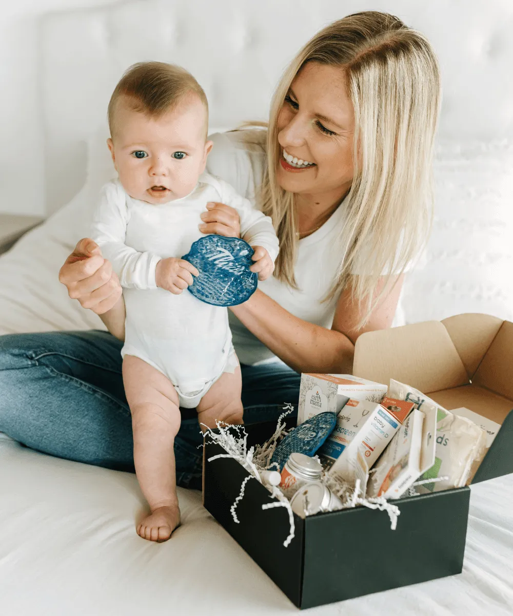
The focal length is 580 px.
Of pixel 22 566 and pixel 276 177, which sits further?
pixel 276 177

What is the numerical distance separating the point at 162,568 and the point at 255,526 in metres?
0.14

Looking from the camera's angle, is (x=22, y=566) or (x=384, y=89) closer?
(x=22, y=566)

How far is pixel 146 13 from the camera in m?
1.79

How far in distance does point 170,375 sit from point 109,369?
0.28 meters

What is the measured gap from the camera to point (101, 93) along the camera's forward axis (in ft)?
6.18

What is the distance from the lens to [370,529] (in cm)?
75

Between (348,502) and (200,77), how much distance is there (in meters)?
1.47

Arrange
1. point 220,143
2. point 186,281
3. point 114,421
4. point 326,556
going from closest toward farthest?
point 326,556 < point 186,281 < point 114,421 < point 220,143

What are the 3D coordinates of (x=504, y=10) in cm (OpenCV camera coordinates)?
(66, -79, 155)

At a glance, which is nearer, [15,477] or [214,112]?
[15,477]

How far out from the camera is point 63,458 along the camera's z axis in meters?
1.12

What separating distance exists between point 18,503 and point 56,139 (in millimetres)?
1376

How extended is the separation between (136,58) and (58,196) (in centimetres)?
54

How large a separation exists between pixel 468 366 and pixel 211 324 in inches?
27.0

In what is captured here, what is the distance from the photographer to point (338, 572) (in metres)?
0.76

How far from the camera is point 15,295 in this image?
5.16 feet

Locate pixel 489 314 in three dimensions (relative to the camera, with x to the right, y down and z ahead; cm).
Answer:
(60, 2, 149)

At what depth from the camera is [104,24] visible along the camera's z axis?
184 cm

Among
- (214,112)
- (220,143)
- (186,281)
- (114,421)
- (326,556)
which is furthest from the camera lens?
(214,112)

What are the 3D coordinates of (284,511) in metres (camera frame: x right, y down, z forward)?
(0.04, 0.26, 0.75)

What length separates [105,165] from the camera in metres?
1.81

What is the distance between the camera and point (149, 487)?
3.09 feet
